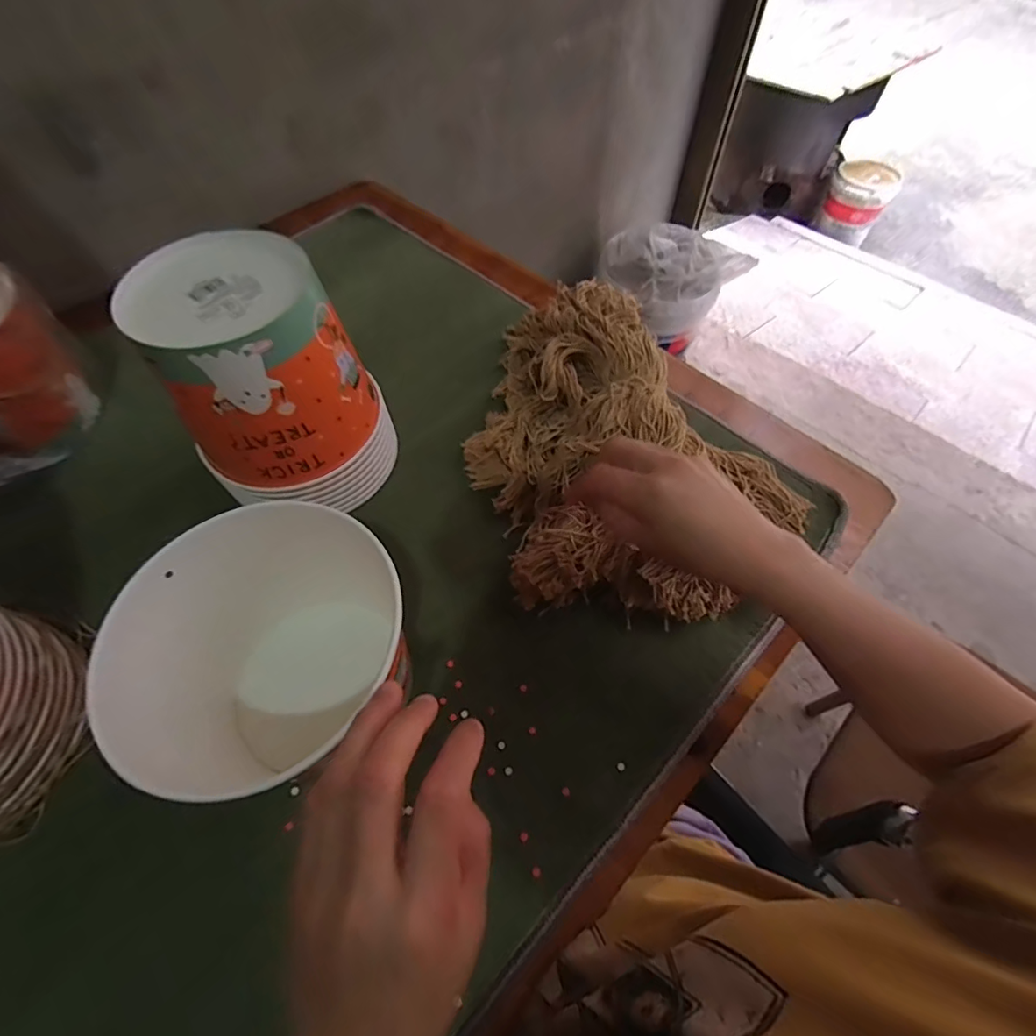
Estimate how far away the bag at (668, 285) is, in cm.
119.7
